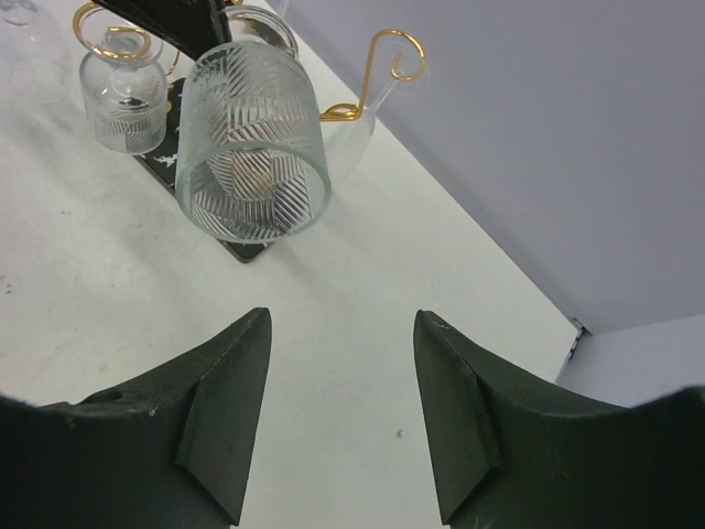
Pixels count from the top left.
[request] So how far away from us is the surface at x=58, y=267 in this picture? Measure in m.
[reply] 0.497 meters
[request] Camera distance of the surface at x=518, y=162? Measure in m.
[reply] 0.664 meters
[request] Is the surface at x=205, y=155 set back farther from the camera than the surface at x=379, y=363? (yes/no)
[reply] no
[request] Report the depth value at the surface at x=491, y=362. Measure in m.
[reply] 0.095 meters
